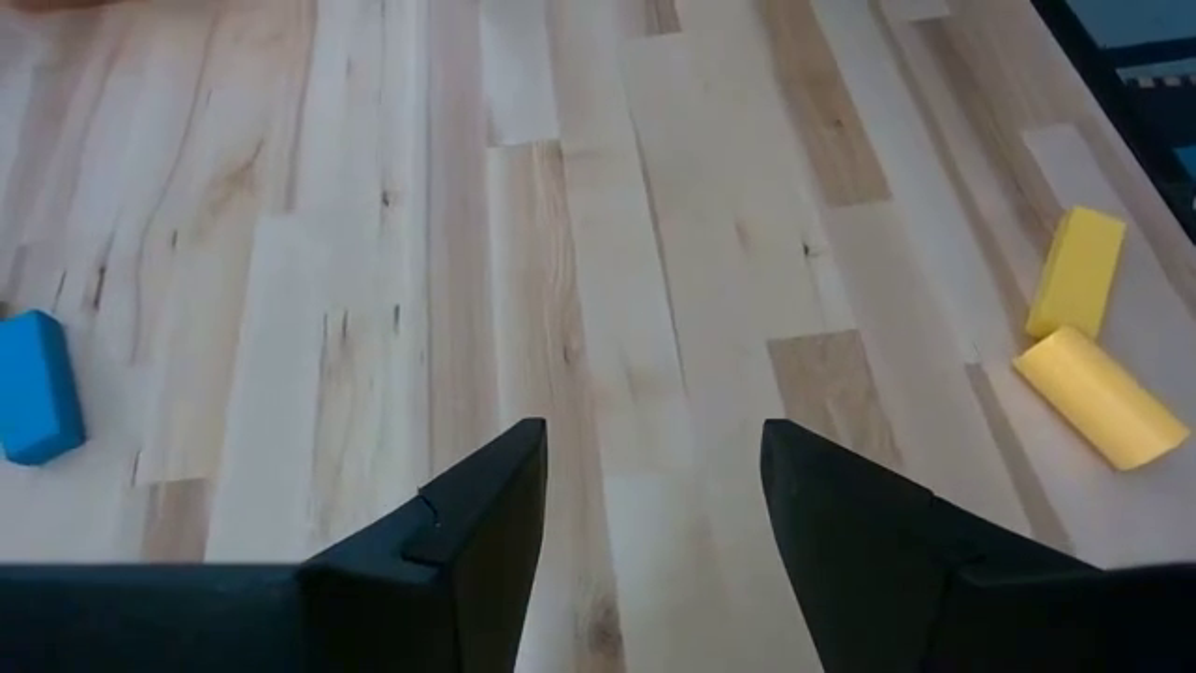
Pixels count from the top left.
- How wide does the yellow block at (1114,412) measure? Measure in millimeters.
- It measures about 29 mm.
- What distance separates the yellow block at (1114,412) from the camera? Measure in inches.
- It's 9.7 in away.
